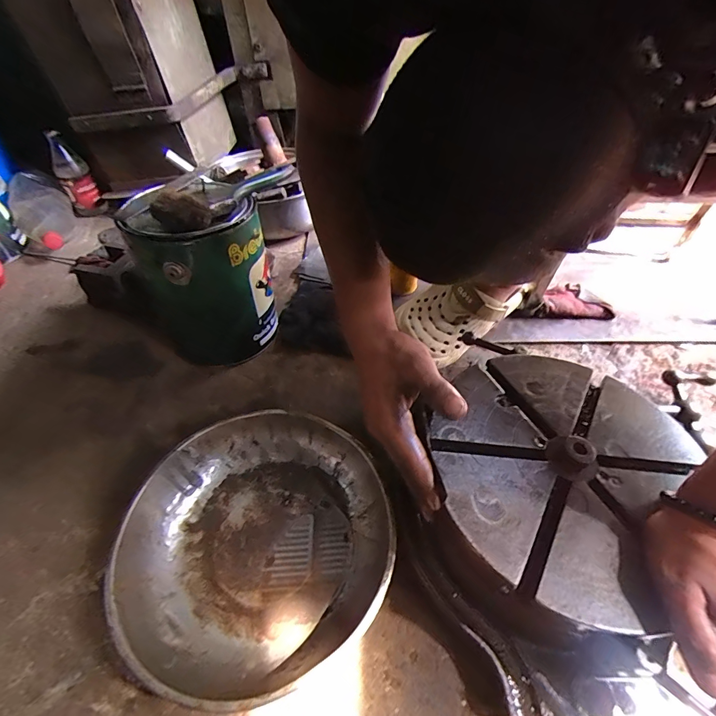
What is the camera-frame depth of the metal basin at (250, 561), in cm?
36.5
